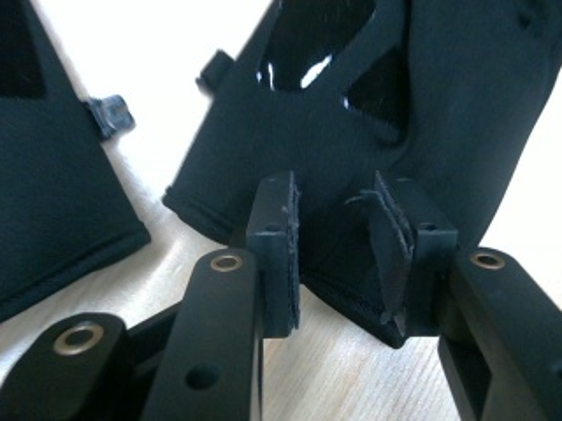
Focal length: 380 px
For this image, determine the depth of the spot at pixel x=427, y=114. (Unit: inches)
~4.5 in
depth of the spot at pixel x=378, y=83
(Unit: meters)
~0.117 m
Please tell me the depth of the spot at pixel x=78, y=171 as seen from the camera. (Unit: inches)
~4.2 in
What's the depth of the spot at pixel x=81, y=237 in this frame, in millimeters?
~104 mm
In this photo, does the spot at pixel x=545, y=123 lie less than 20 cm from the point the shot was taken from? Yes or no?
Yes
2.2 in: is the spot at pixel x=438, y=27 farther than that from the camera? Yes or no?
Yes
